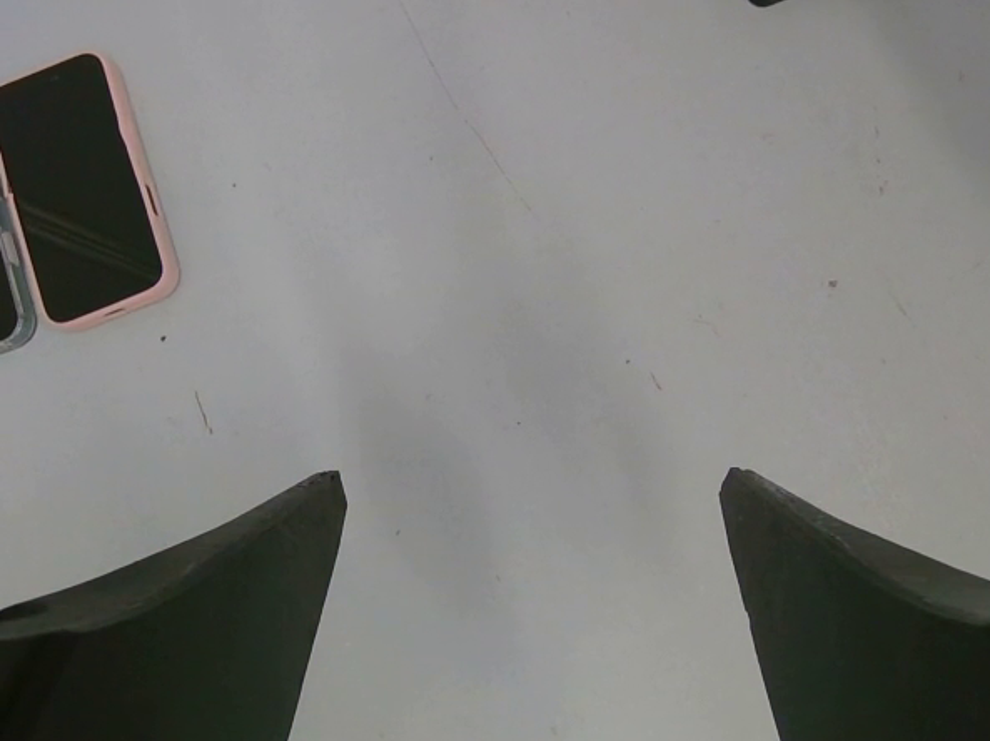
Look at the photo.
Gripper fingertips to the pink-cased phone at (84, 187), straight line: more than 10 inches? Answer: yep
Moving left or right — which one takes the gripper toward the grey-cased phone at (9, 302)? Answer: left
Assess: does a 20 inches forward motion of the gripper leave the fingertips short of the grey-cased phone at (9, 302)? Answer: nope
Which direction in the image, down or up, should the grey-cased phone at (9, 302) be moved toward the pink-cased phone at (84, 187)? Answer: up
